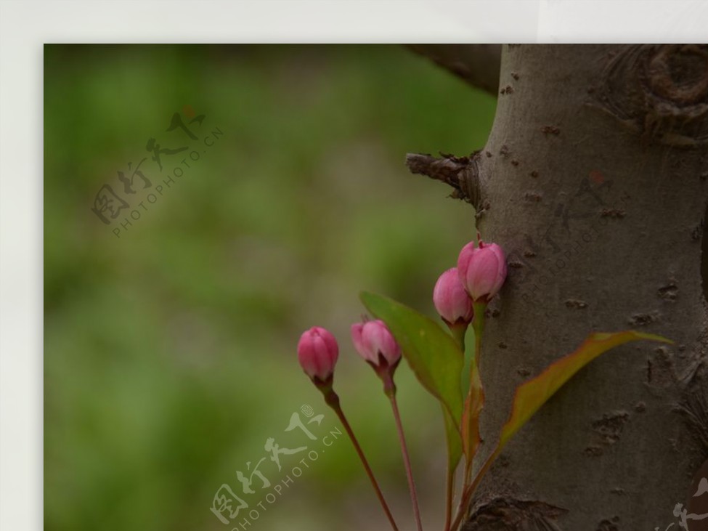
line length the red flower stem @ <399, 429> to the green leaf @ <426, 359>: 0.04 meters
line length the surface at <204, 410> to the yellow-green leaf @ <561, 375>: 0.15 meters
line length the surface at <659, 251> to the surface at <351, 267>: 0.13 meters
